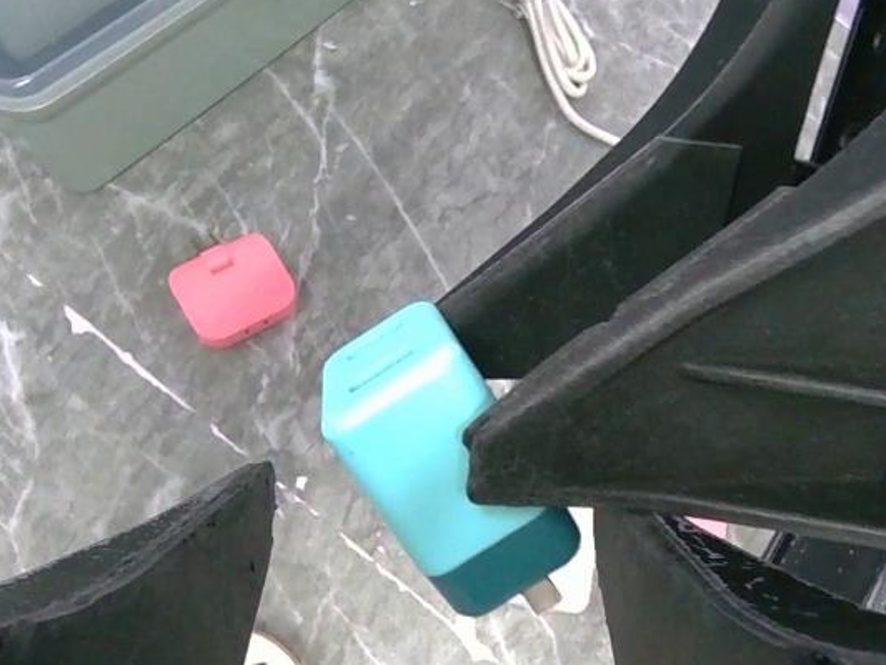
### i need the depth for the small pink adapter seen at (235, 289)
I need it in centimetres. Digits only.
43.2

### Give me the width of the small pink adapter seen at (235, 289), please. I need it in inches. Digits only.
2.5

